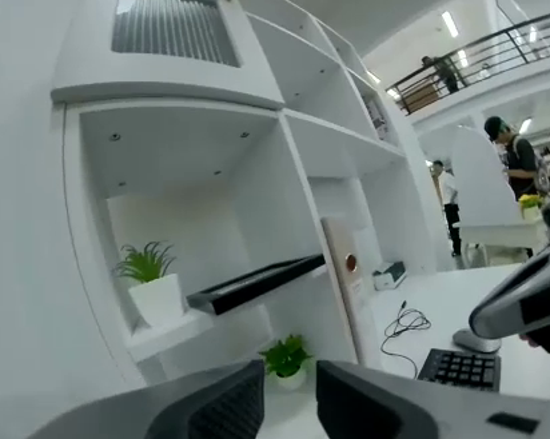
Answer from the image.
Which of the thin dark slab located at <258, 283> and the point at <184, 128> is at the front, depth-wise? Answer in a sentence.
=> The thin dark slab located at <258, 283> is closest.
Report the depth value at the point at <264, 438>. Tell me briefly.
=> Looks like 206 mm.
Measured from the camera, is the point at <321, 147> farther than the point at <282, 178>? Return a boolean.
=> True
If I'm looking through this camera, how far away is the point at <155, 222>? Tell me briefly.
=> About 431 mm.
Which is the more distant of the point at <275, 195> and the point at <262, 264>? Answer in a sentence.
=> The point at <262, 264> is further.
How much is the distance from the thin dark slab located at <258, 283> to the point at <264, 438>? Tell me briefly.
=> Estimated: 283 mm.
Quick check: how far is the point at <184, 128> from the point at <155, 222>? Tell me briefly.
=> Looks like 258 mm.
